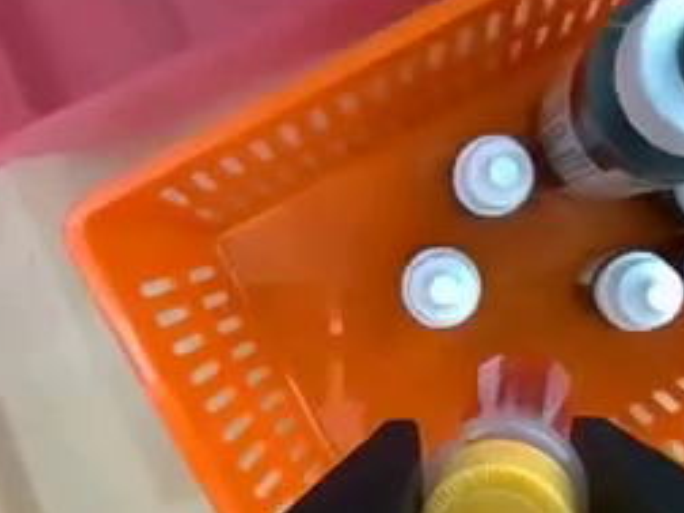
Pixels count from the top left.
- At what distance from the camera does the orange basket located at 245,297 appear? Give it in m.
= 0.233
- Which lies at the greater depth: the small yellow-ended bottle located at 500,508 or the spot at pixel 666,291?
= spot at pixel 666,291
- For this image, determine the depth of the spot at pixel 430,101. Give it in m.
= 0.218
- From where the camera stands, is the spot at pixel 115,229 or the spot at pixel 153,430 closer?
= spot at pixel 115,229
